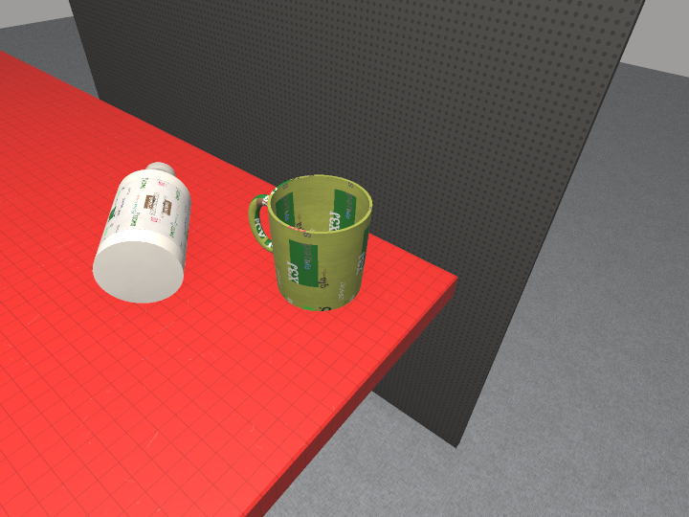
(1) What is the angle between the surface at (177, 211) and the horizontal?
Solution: 58 degrees
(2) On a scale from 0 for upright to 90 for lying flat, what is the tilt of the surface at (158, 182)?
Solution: 69 degrees
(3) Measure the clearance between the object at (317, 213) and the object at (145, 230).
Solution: 0.056 metres
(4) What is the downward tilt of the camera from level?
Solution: 41 degrees
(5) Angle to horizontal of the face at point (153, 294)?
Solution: 90 degrees
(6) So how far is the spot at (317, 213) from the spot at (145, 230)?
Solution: 0.143 metres
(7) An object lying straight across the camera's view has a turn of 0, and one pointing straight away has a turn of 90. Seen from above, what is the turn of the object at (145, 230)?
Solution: 79 degrees
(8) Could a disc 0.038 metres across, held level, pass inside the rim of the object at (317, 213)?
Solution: yes
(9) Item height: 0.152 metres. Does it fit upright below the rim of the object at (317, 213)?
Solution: no
